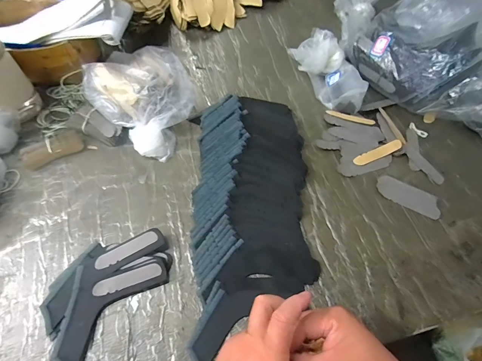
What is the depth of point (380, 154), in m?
0.476
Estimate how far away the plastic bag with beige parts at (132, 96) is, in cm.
49.5
